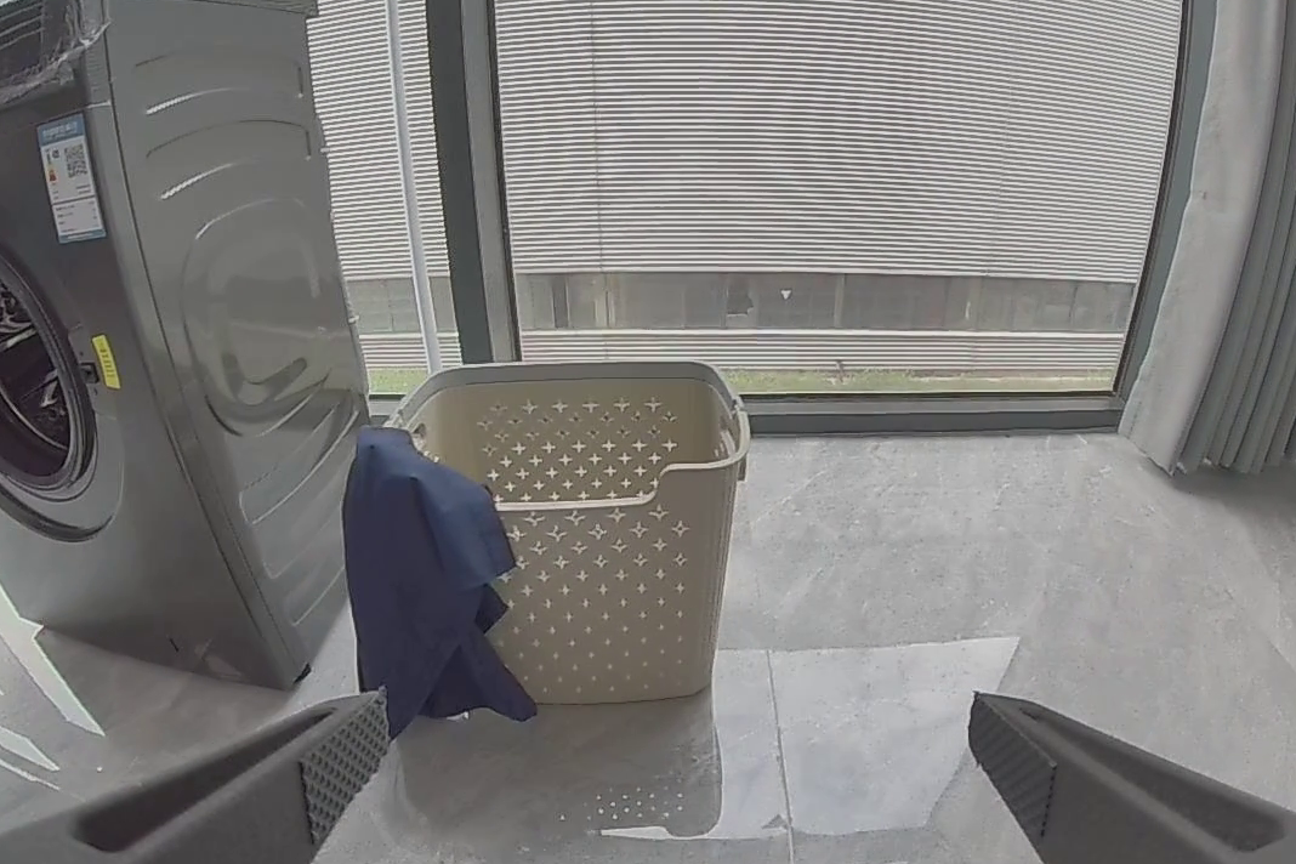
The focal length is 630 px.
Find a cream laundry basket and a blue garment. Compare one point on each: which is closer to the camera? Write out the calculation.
Cream laundry basket: pixel (615, 472), depth: about 84.8 cm
Blue garment: pixel (430, 543), depth: about 54.1 cm
Comparison: 54.1 < 84.8
Closer to the camera: blue garment
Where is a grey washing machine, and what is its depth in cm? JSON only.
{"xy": [170, 523], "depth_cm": 57.1}
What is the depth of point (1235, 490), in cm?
105.2
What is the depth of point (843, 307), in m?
1.305
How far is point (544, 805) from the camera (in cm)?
59.7
